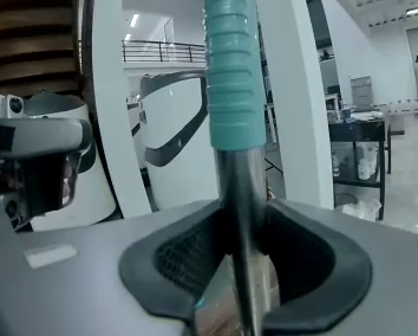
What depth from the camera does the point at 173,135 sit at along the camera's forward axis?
91.4 cm

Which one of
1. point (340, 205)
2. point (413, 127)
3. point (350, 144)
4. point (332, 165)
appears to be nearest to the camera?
point (340, 205)

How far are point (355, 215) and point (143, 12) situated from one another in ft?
27.34

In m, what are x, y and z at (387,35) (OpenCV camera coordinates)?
(4.898, -3.340, 2.452)

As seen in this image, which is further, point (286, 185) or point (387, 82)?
point (387, 82)

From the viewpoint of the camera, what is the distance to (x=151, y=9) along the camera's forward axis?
5.16 m

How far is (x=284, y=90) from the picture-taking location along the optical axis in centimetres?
82.9

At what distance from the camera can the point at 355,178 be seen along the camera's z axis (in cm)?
121.2

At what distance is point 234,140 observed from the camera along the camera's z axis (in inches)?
3.18

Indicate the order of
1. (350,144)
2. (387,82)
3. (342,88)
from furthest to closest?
(342,88)
(387,82)
(350,144)

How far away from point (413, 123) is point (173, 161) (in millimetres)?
5069

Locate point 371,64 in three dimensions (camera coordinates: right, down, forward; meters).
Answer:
(4.717, -2.739, 3.223)

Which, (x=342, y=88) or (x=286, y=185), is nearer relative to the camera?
(x=286, y=185)

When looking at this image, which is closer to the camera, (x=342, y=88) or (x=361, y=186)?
(x=361, y=186)

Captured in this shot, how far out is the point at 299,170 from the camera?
95.9 cm

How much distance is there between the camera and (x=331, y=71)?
15.055ft

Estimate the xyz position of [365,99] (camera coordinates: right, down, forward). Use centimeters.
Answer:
(469.2, -176.9, 380.5)

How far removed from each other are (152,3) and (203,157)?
23.717ft

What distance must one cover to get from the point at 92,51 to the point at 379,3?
4708mm

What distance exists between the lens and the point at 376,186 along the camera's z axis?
104.9 cm

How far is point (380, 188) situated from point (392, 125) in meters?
3.54

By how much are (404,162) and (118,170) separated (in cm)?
301.2

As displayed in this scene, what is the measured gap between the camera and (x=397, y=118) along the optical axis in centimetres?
303.1
